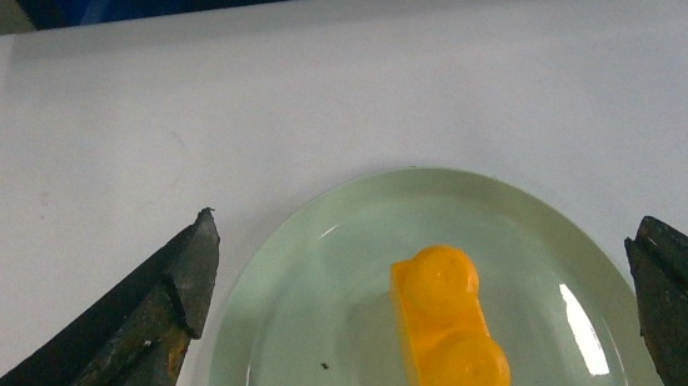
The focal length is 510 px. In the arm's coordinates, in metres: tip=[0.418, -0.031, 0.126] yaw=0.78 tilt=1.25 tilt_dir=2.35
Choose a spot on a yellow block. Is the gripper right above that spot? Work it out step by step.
Yellow block: pixel (453, 350)
Going straight down, the gripper lands at: (405, 371)
Gap right in the picture ≈ 0.016 m
Gap up in the picture ≈ 0.004 m
Picture right, in the arm's axes = (cos(yaw), sin(yaw)) = (cos(0.78), sin(0.78)) = (0.711, 0.703)
Picture up, in the arm's axes = (-sin(yaw), cos(yaw)) = (-0.703, 0.711)
Move = gap right · picture right + gap up · picture up = 0.016 · (0.711, 0.703) + 0.004 · (-0.703, 0.711) = (0.009, 0.014) m
New position = tip + move = (0.418, -0.031) + (0.009, 0.014) = (0.427, -0.017) m
Distance to move = √(0.009² + 0.014²) = 0.017 m
Lined up (within 0.02 m)? 0.017 < 0.02, so yes
